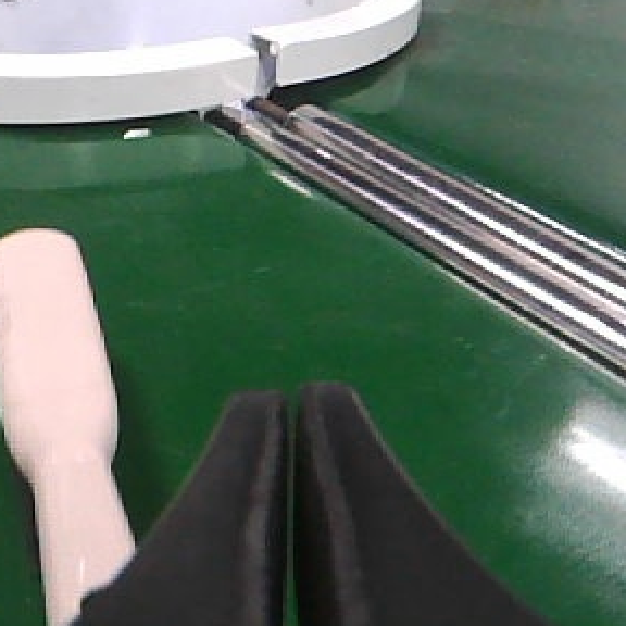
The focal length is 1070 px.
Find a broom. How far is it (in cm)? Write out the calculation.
Pixel: (57, 377)
Endpoints: (6, 439), (116, 416)
Apparent size = √((116 - 6)² + (439 - 416)²) = 112 px
Real size ≈ 3.5 cm
Depth = focal length · real size / apparent size = 1070 · 3.5 / 112 = 33.4 cm
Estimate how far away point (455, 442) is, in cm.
43.7
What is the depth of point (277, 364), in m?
0.47
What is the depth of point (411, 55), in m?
0.89
